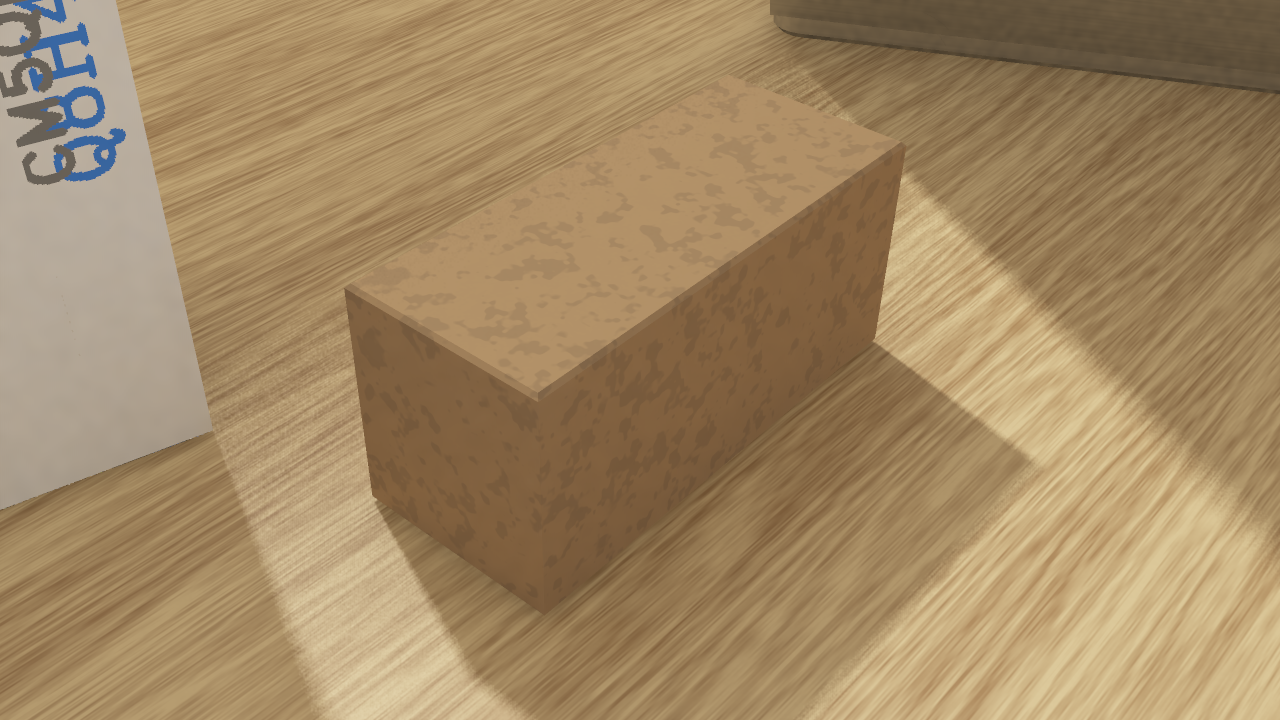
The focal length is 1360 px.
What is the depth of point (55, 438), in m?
0.235
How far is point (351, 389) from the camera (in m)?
0.266
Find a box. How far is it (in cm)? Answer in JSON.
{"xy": [620, 330], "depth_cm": 20.5}
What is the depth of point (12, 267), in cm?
21.4
